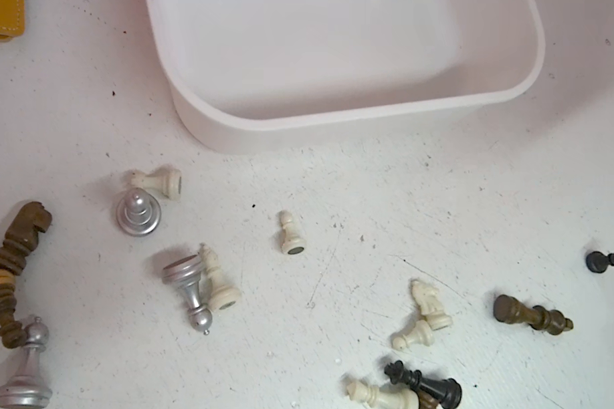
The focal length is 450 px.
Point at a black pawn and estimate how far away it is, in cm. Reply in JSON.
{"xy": [444, 387], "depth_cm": 27.2}
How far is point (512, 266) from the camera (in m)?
0.319
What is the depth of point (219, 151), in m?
0.282
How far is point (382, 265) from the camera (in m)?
0.296
